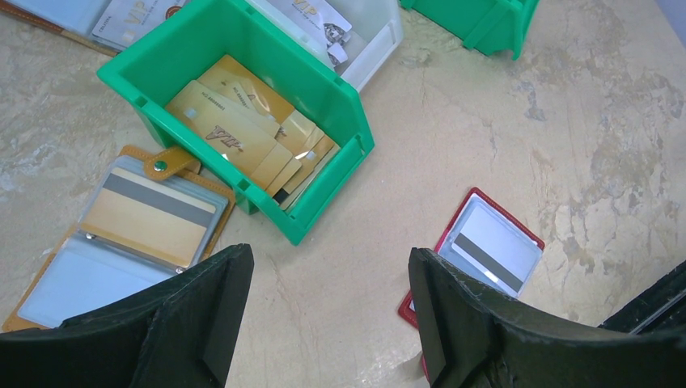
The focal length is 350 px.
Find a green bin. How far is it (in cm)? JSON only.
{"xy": [218, 27], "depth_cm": 29.4}
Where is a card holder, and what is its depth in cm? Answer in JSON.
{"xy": [99, 268], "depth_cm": 26.2}
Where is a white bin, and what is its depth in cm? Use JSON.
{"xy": [372, 23], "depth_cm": 36.3}
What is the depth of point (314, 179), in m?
0.323
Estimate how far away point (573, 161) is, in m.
0.429
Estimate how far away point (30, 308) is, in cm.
24.5
